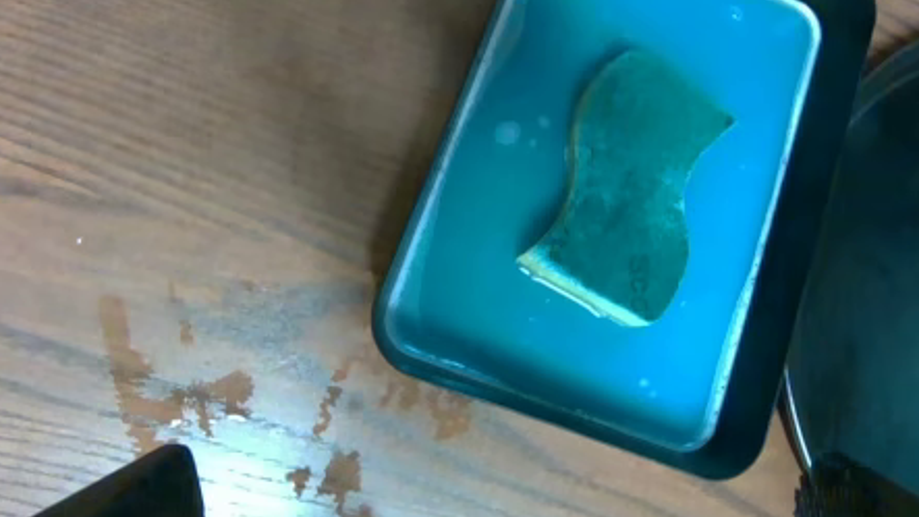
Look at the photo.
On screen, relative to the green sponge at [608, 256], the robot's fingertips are lower.
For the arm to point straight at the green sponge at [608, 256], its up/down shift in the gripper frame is 2.6 in down.
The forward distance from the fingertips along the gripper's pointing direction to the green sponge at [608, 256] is 8.0 in.
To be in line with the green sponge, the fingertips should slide 1.9 in right.
